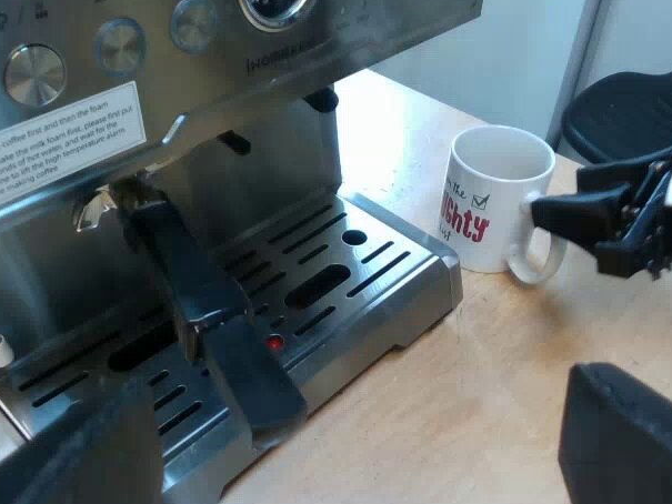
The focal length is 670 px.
Question: Can you tell how far the black chair seat at (632, 106) is from the camera?
a. 1.170 meters
b. 0.555 meters
Answer: a. 1.170 meters

Question: Can you tell how far the espresso machine at (143, 110) is from the camera?
a. 0.239 meters
b. 0.119 meters
c. 0.059 meters
Answer: a. 0.239 meters

Question: Can you tell how far the white instruction label at (53, 143) is from the camera?
a. 0.767 meters
b. 0.410 meters
c. 0.117 meters
d. 0.220 meters
Answer: d. 0.220 meters

Question: Can you tell how far the white mug at (495, 197) is from the camera?
a. 1.039 meters
b. 0.502 meters
Answer: b. 0.502 meters

Question: Can you tell how far the wooden table at (499, 399) is from the camera?
a. 0.260 meters
b. 0.148 meters
c. 0.458 meters
Answer: c. 0.458 meters

Question: Can you tell how far pixel (638, 163) is from the camera?
a. 0.446 meters
b. 0.237 meters
c. 0.126 meters
d. 0.841 meters
Answer: a. 0.446 meters

